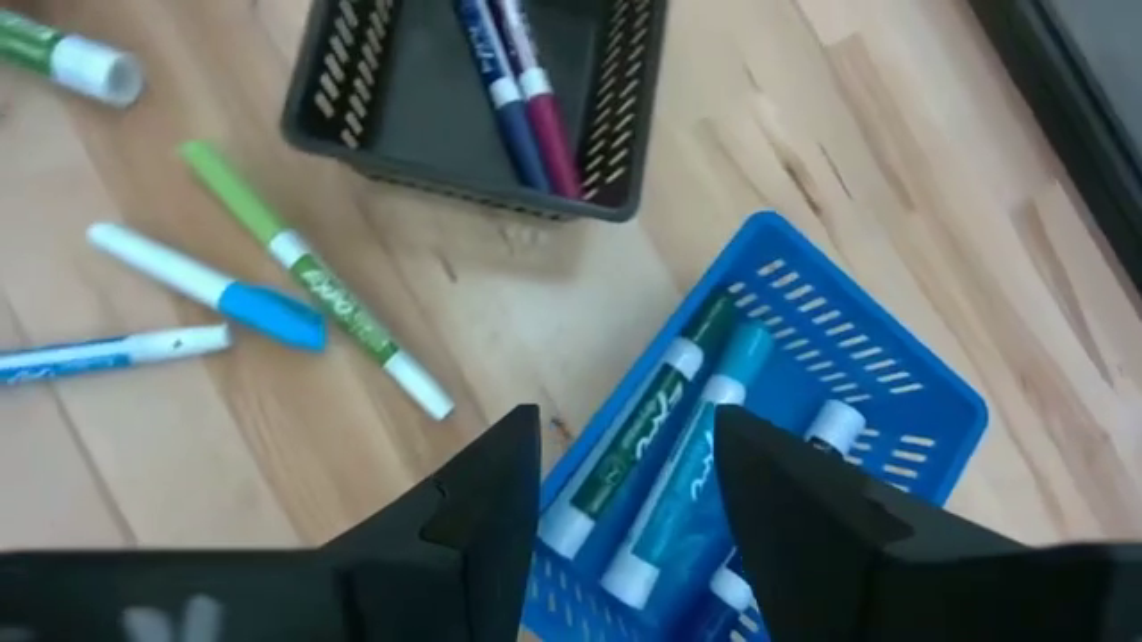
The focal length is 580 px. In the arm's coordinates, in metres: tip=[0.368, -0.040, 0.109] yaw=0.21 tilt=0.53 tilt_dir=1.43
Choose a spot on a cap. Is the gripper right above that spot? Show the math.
Cap: pixel (97, 70)
Where the gripper would land: (540, 413)
Error right in the image ≈ -0.156 m
Error up in the image ≈ 0.116 m
Image right, in the arm's axes = (cos(yaw), sin(yaw)) = (cos(0.21), sin(0.21)) = (0.978, 0.208)
Image up, in the arm's axes = (-sin(yaw), cos(yaw)) = (-0.208, 0.978)
Move = error right * image right + error up * image up = -0.156 * (0.978, 0.208) + 0.116 * (-0.208, 0.978) = (-0.177, 0.081) m
New position = tip + move = (0.368, -0.040) + (-0.177, 0.081) = (0.191, 0.041) m
Distance to move = sqrt((-0.177)^2 + 0.081^2) = 0.195 m
Lined up (within 0.02 m)? 0.195 >= 0.02, so no
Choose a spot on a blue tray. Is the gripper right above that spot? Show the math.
Blue tray: pixel (850, 357)
Where the gripper would land: (540, 413)
Error right in the image ≈ 0.117 m
Error up in the image ≈ 0.021 m
Image right, in the arm's axes = (cos(yaw), sin(yaw)) = (cos(0.21), sin(0.21)) = (0.978, 0.208)
Image up, in the arm's axes = (-sin(yaw), cos(yaw)) = (-0.208, 0.978)
Move = error right * image right + error up * image up = 0.117 * (0.978, 0.208) + 0.021 * (-0.208, 0.978) = (0.110, 0.045) m
New position = tip + move = (0.368, -0.040) + (0.110, 0.045) = (0.478, 0.005) m
Distance to move = sqrt(0.110^2 + 0.045^2) = 0.119 m
Lined up (within 0.02 m)? 0.119 >= 0.02, so no
